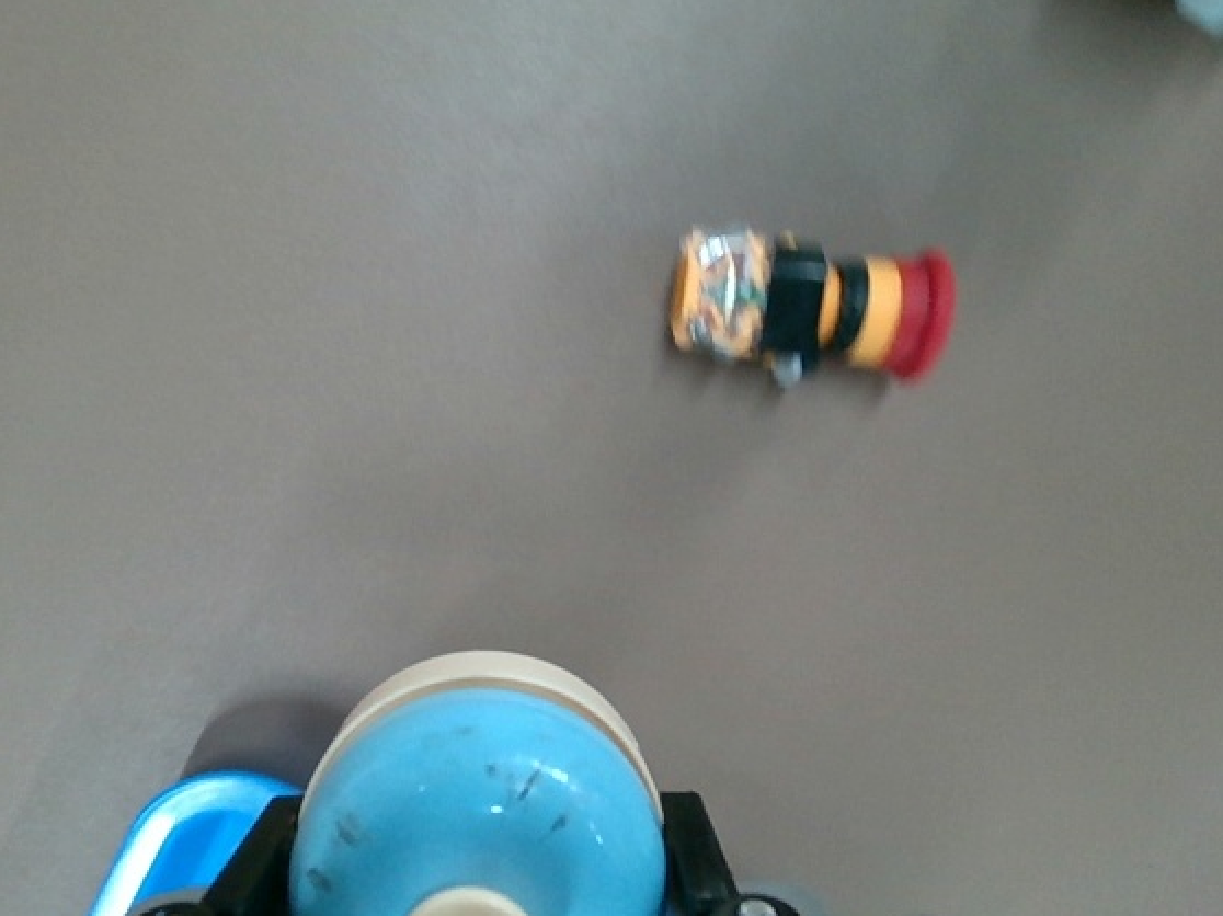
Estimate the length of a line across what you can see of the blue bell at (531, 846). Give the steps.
Real span ≈ 5.6 cm
Endpoints: (294, 846), (665, 846)
Apparent span = 665 - 294 = 371 px
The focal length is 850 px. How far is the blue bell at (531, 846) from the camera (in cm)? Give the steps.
Distance from the camera = focal length × real span / apparent span = 850 × 5.6 / 371 = 12.8 cm
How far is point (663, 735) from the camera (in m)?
0.300
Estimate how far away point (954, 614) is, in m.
0.295
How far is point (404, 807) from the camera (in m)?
0.119
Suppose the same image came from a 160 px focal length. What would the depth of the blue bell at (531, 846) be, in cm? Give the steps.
Distance from the camera = focal length × real span / apparent span = 160 × 5.6 / 371 = 2.4 cm
